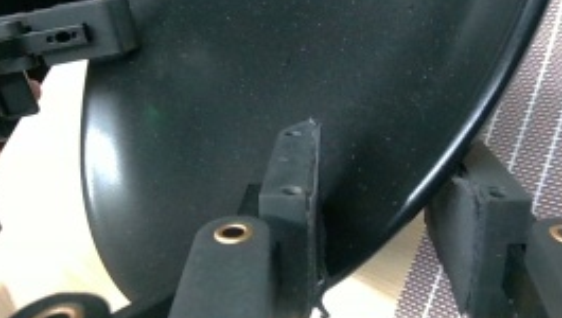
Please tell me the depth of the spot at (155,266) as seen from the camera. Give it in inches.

7.0 in

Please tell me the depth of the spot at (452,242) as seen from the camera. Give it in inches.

3.1 in

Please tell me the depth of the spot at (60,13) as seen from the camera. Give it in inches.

8.1 in

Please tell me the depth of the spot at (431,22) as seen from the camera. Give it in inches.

3.6 in

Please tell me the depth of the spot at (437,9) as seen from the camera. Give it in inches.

3.6 in

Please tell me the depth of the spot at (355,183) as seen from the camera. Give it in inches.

3.8 in

